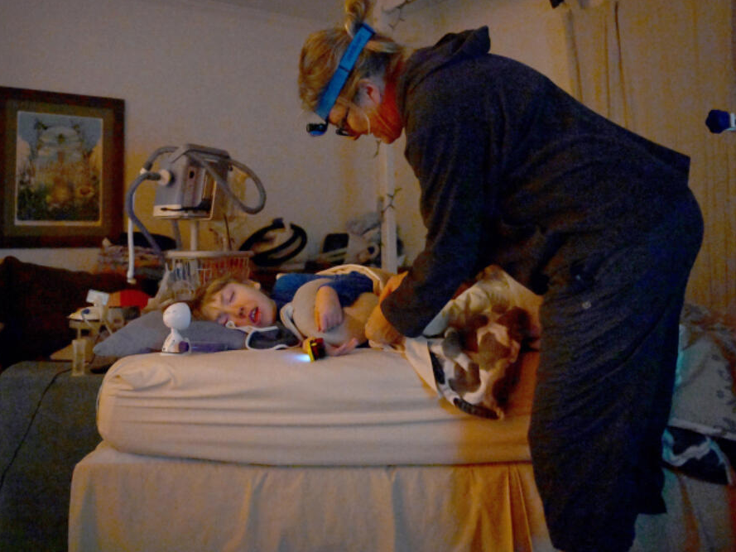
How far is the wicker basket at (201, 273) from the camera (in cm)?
232.2
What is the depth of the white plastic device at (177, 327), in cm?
162.5
